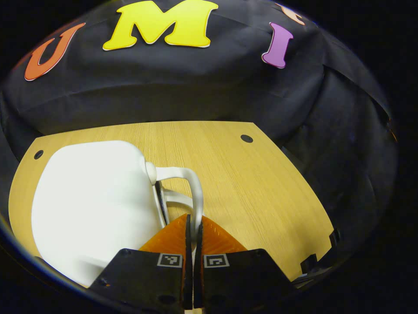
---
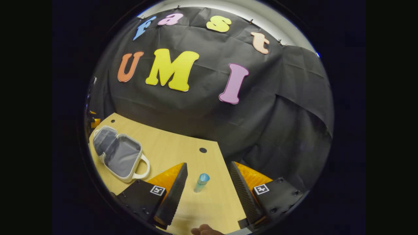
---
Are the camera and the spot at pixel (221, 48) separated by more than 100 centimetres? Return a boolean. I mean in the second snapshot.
false
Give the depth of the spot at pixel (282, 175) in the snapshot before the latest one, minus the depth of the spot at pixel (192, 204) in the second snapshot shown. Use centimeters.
10.4 centimetres
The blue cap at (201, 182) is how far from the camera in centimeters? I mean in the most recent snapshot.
34.4 centimetres
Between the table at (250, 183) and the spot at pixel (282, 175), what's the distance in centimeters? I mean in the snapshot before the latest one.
14.8 centimetres
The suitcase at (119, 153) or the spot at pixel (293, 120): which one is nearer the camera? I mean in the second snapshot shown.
the suitcase at (119, 153)
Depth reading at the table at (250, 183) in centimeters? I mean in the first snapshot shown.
37.8 centimetres
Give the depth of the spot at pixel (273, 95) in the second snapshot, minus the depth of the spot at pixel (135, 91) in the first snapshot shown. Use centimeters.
39.5 centimetres
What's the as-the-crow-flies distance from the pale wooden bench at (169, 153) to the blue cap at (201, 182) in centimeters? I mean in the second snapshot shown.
31.7 centimetres
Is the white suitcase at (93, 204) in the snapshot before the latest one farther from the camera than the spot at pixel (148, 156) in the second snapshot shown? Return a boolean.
false
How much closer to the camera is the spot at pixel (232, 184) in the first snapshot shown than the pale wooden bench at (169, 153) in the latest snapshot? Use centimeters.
22.1 centimetres
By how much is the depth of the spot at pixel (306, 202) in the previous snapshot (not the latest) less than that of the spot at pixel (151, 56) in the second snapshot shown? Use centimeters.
15.8 centimetres
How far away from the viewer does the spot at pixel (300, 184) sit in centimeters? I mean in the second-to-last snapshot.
42.1 centimetres
